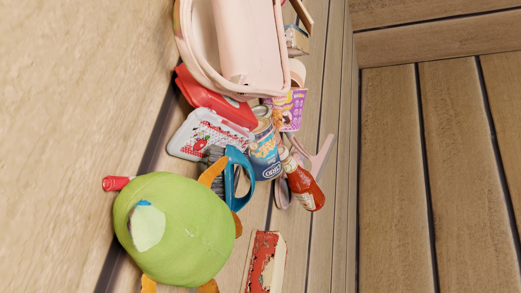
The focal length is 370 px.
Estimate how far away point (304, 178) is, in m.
0.819
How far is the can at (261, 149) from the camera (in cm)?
73.5
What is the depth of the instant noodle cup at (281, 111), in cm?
86.1
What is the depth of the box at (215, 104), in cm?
59.2
